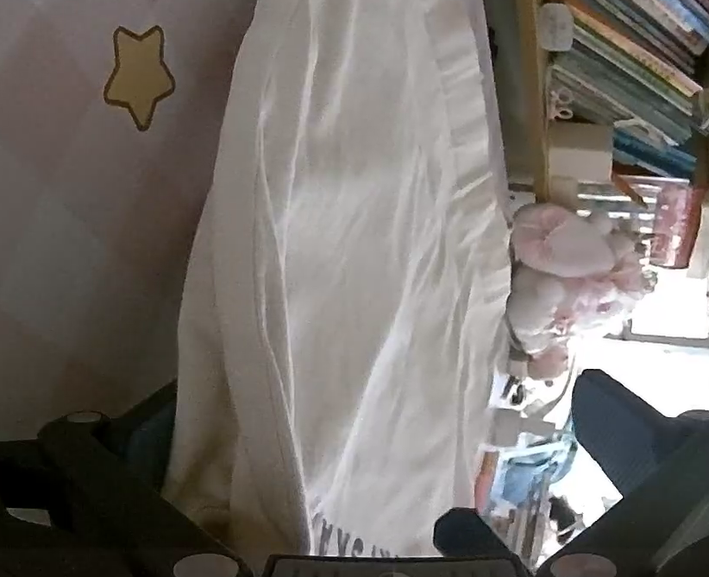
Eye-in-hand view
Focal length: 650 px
* **estimated 3D distance, the point at (109, 20) to the point at (439, 205):** 27.0 cm.
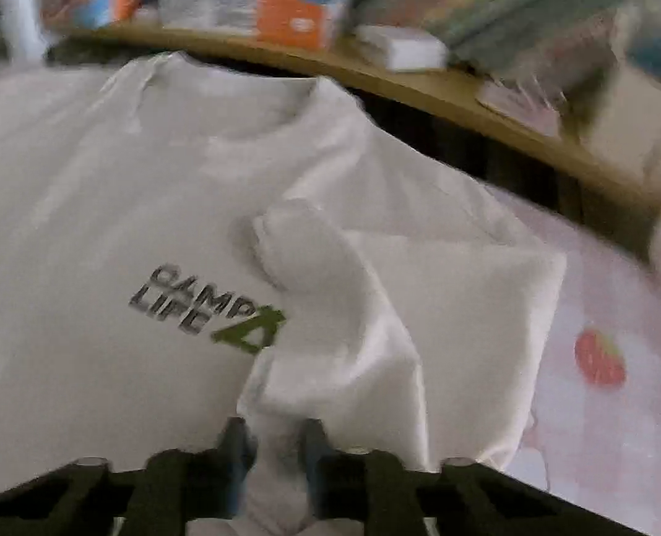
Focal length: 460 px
* **estimated 3D distance, the point at (29, 449) to the point at (242, 26):** 32.5 cm.
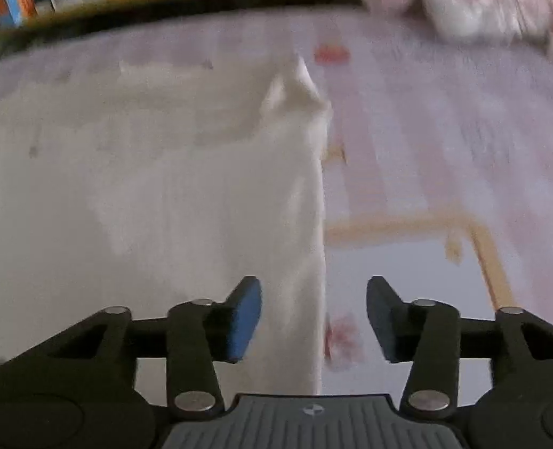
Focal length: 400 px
* **estimated 3D distance, the point at (97, 89) to the point at (304, 405):** 38.1 cm.
